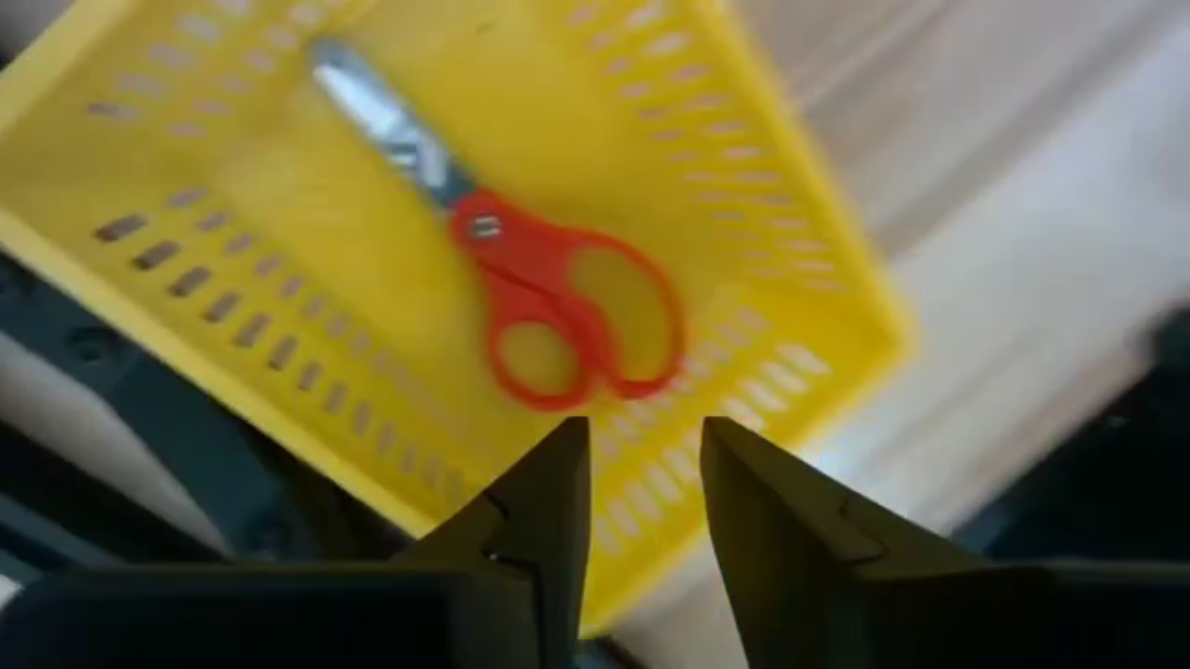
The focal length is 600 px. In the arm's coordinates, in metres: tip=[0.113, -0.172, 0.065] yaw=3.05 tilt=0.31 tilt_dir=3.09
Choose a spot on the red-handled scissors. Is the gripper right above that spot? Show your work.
Red-handled scissors: pixel (523, 249)
Spot straight below the gripper: (560, 330)
Offset right in the picture ≈ -0.010 m
Offset up in the picture ≈ 0.023 m
Picture right, in the arm's axes = (cos(yaw), sin(yaw)) = (cos(3.05), sin(3.05)) = (-0.996, 0.091)
Picture up, in the arm's axes = (-sin(yaw), cos(yaw)) = (-0.091, -0.996)
Move = offset right × picture right + offset up × picture up = -0.010 × (-0.996, 0.091) + 0.023 × (-0.091, -0.996) = (0.008, -0.024) m
Target = tip + move = (0.113, -0.172) + (0.008, -0.024) = (0.121, -0.196) m
Length of the move = √(0.008² + (-0.024)²) = 0.025 m
Lined up (within 0.02 m)? 0.025 ≥ 0.02, so no
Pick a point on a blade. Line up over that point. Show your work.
Blade: pixel (369, 103)
Spot straight below the gripper: (560, 330)
Offset right in the picture ≈ -0.045 m
Offset up in the picture ≈ 0.060 m
Picture right, in the arm's axes = (cos(yaw), sin(yaw)) = (cos(3.05), sin(3.05)) = (-0.996, 0.091)
Picture up, in the arm's axes = (-sin(yaw), cos(yaw)) = (-0.091, -0.996)
Move = offset right × picture right + offset up × picture up = -0.045 × (-0.996, 0.091) + 0.060 × (-0.091, -0.996) = (0.039, -0.064) m
Target = tip + move = (0.113, -0.172) + (0.039, -0.064) = (0.152, -0.236) m
Length of the move = √(0.039² + (-0.064)²) = 0.075 m
Lined up before moving (within 0.02 m)? 0.075 ≥ 0.02, so no
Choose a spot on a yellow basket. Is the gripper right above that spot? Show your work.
Yellow basket: pixel (209, 210)
Spot straight below the gripper: (560, 330)
Offset right in the picture ≈ -0.082 m
Offset up in the picture ≈ 0.038 m
Picture right, in the arm's axes = (cos(yaw), sin(yaw)) = (cos(3.05), sin(3.05)) = (-0.996, 0.091)
Picture up, in the arm's axes = (-sin(yaw), cos(yaw)) = (-0.091, -0.996)
Move = offset right × picture right + offset up × picture up = -0.082 × (-0.996, 0.091) + 0.038 × (-0.091, -0.996) = (0.078, -0.045) m
Target = tip + move = (0.113, -0.172) + (0.078, -0.045) = (0.191, -0.217) m
Length of the move = √(0.078² + (-0.045)²) = 0.090 m
Lined up (within 0.02 m)? 0.090 ≥ 0.02, so no
